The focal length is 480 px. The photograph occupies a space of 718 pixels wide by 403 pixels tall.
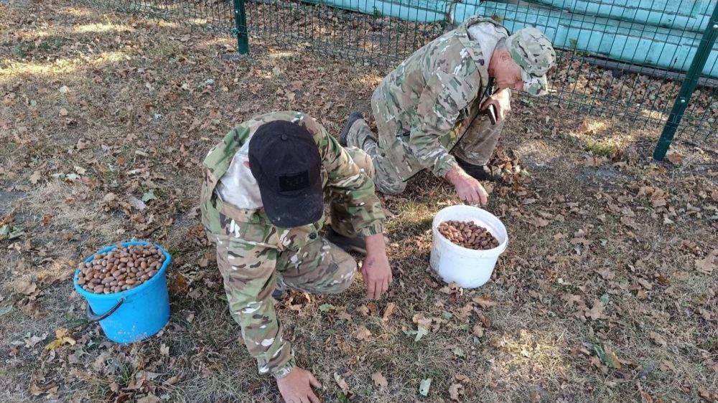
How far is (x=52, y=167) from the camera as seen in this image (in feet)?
14.9

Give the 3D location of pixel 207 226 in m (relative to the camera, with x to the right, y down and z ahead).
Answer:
(-0.81, 0.13, 2.60)

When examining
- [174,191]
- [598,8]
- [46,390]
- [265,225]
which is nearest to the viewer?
[265,225]

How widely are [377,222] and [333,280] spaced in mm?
518

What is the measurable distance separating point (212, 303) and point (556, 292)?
2.47m

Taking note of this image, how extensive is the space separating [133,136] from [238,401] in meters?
3.23

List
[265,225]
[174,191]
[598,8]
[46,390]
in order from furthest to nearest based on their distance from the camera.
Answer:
1. [598,8]
2. [174,191]
3. [46,390]
4. [265,225]

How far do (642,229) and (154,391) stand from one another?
154 inches

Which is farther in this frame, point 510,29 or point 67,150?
point 510,29

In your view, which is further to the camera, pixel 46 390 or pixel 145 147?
pixel 145 147

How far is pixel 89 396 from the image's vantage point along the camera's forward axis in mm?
2859

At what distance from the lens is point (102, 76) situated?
6.02 meters

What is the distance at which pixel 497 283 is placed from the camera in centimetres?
360

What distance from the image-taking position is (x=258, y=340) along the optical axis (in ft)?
7.86

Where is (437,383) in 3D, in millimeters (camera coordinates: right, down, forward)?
(486, 1130, 2990)

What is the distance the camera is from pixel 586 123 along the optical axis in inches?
209

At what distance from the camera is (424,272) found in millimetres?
3656

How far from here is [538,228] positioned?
13.3 ft

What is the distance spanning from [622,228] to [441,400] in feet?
7.55

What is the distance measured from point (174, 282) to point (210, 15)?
218 inches

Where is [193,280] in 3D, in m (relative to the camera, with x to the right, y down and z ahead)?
(-1.20, 0.57, 3.49)

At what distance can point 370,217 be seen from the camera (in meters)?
2.86
